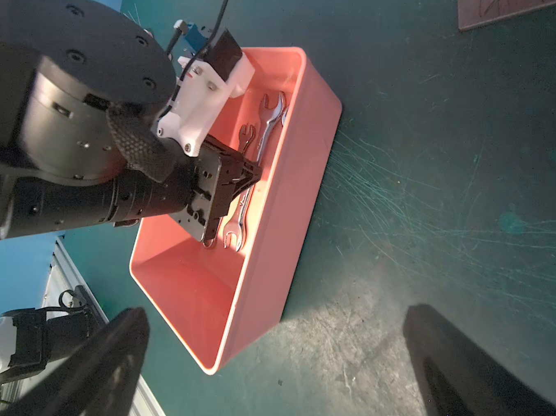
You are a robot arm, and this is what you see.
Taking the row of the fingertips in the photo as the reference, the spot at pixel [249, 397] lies below it.
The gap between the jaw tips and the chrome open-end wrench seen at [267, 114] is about 24.5 centimeters.
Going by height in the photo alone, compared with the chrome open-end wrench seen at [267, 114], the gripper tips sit lower.
